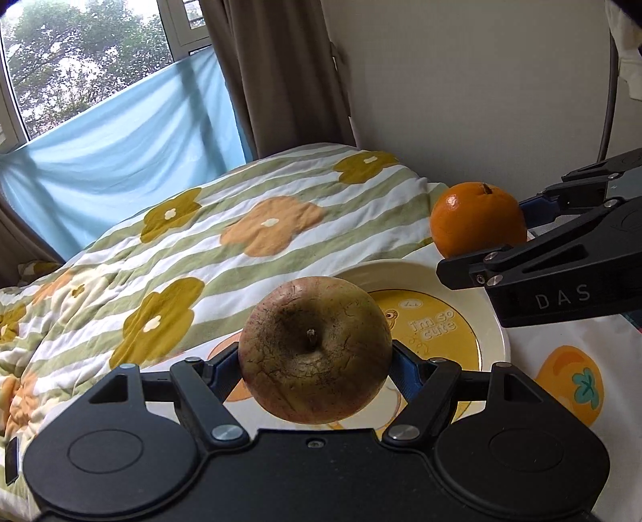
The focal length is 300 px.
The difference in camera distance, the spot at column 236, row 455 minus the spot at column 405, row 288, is -25 cm.
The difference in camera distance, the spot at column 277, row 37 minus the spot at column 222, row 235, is 16 cm.
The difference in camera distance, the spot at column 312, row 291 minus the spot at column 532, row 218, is -2 cm.
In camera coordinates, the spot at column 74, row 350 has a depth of 62 cm.
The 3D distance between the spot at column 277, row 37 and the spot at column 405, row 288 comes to 130 cm.
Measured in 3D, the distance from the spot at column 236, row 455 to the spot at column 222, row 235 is 83 cm.
